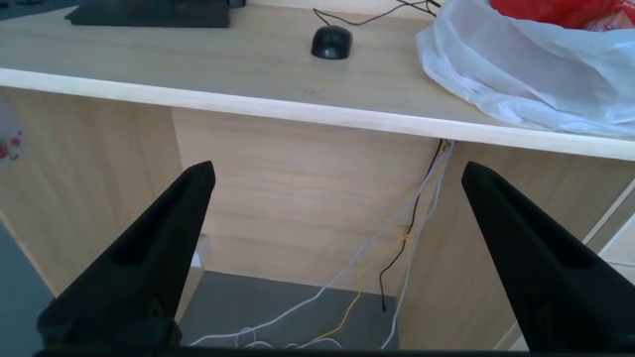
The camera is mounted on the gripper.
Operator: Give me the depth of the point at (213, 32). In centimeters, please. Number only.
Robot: 47.8
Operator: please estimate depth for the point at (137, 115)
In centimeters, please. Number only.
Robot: 73.3
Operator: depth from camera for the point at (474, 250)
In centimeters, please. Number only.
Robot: 63.7
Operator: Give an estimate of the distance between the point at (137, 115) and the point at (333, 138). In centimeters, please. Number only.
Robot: 47.7
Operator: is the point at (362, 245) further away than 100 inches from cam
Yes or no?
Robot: No.
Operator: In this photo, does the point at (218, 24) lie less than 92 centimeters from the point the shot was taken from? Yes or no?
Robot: Yes.
